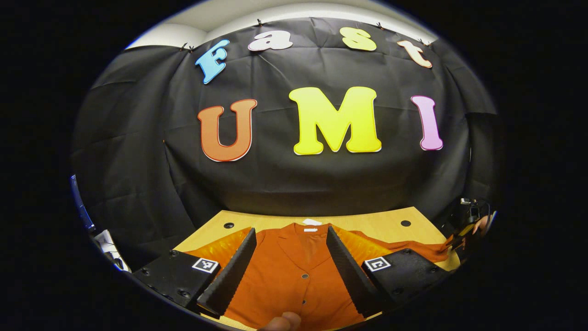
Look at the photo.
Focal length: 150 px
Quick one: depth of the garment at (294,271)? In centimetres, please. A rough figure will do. 34 cm
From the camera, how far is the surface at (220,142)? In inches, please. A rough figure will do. 23 in
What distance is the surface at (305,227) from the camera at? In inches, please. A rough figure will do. 23 in
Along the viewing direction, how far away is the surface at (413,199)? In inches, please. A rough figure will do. 21 in
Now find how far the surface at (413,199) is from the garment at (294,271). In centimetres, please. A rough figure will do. 66 cm
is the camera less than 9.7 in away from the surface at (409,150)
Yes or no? No
